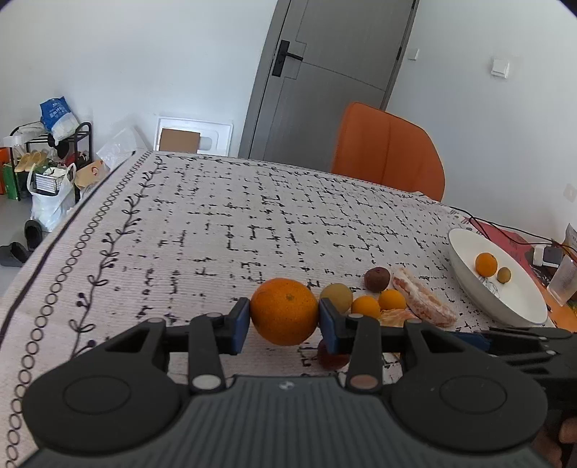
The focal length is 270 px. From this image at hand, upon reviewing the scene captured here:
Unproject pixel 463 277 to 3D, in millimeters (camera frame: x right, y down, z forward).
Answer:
(213, 44, 270)

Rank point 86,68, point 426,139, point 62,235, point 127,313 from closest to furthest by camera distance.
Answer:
point 127,313 → point 62,235 → point 426,139 → point 86,68

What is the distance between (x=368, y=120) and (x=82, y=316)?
0.806 meters

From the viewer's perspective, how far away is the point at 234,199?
319 millimetres

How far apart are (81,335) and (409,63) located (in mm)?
1935

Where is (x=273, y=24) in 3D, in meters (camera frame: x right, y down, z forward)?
(-0.071, -1.234, 1.162)

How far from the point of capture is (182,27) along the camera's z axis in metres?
1.073

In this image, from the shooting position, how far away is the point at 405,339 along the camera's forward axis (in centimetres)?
8.6

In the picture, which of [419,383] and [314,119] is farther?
[314,119]

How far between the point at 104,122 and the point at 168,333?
1790mm

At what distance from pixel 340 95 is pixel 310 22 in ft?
1.719

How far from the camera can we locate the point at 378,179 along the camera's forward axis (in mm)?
816

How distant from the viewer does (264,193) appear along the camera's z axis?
35.5 centimetres

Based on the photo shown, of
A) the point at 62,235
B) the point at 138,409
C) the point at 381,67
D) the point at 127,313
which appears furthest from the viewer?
the point at 381,67

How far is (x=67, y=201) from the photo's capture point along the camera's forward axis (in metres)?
1.108

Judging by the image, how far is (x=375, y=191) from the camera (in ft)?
1.615

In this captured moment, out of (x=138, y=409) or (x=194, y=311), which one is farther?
(x=194, y=311)

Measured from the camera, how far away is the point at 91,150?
132.0 cm

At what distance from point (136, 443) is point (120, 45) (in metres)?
1.807

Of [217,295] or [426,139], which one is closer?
[217,295]

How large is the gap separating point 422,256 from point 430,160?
0.654 m

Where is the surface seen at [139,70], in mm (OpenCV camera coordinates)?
(-858, -996, 1162)

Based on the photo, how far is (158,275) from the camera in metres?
0.189
